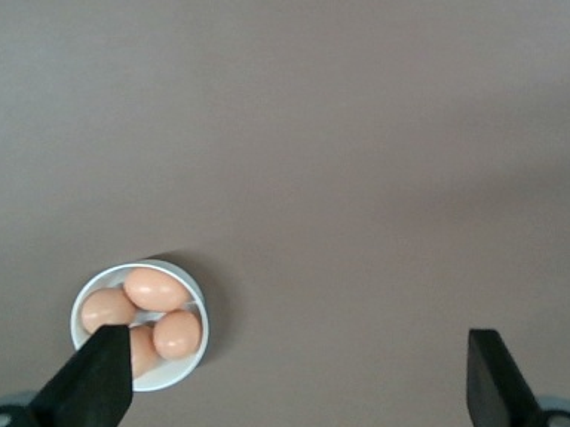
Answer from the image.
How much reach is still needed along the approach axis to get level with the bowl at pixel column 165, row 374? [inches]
13.3 inches
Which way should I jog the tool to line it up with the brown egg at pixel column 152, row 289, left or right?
left
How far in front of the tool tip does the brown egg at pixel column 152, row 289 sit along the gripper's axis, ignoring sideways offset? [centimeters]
33.0 centimeters
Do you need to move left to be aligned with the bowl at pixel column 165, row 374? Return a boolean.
true
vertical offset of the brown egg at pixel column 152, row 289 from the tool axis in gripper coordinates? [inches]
down 4.6 inches
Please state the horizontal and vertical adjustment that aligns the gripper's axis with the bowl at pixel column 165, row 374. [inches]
left 5.8 inches and down 8.0 inches
